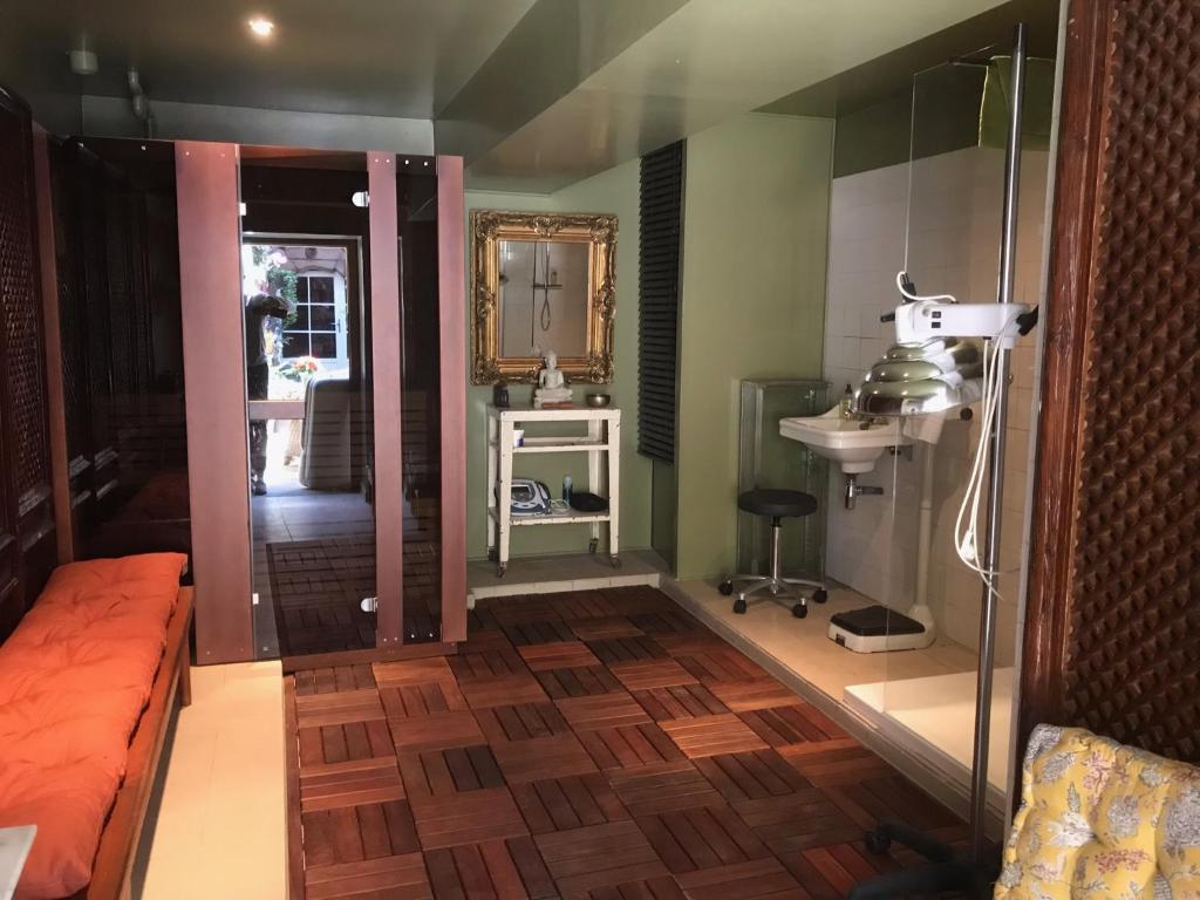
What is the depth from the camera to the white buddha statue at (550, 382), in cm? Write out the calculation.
Opposite edges: (551, 350), (551, 405)
Actual size across the line of sight ≈ 30.6 cm
Size in pixels = 405 - 350 = 55 px
Focal length ≈ 1010 px
Depth = focal length * actual size / size in pixels = 1010 * 30.6 / 55 = 561.9 cm
